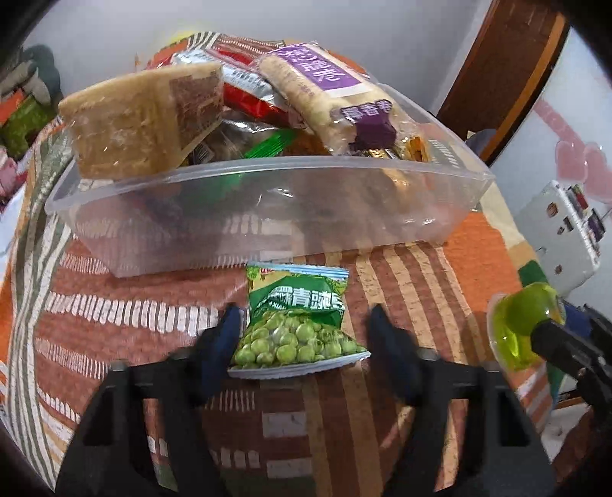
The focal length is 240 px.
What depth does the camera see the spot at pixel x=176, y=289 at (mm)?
About 118 mm.
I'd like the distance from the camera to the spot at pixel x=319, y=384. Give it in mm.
About 100 mm.
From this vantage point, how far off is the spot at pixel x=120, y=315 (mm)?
About 102 mm.
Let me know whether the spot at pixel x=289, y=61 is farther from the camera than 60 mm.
Yep.
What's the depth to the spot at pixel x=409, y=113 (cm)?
About 18 cm.
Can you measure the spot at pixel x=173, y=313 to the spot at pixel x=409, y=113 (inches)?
About 9 in.
